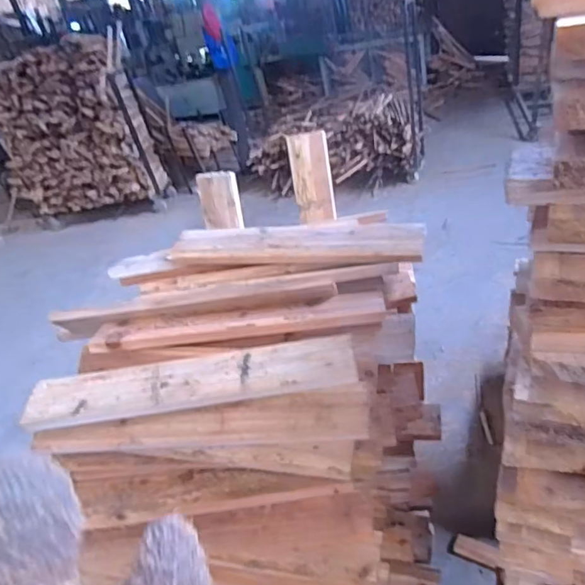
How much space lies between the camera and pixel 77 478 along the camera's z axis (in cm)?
81.1

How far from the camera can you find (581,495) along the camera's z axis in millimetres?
422

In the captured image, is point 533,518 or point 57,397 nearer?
point 533,518

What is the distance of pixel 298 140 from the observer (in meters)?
1.14

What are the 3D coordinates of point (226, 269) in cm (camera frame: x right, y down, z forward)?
(-11.8, -3.7, 99.5)

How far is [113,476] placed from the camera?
0.80 meters

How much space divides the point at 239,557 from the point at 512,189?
636 millimetres

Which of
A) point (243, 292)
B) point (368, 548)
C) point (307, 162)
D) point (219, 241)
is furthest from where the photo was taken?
point (307, 162)

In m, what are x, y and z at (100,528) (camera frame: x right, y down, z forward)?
(-0.276, 0.349, 0.758)

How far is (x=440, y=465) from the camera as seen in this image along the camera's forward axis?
7.172 ft

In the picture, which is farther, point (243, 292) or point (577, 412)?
point (243, 292)

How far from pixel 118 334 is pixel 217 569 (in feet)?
1.32

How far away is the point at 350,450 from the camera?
2.256 feet

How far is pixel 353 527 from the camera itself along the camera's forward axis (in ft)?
2.26

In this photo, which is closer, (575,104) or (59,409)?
(575,104)

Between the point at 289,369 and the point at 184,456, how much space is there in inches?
7.88

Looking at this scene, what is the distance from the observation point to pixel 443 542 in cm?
162.4

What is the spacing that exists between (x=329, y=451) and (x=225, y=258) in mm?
457

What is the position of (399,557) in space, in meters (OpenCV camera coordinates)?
(0.197, 0.488, 0.861)

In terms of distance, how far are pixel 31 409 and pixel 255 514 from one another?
0.36 metres

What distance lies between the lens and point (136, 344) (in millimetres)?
856

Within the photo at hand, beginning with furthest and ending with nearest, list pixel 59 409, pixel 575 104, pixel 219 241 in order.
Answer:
pixel 219 241 → pixel 59 409 → pixel 575 104

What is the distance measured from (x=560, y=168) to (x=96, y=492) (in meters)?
0.78
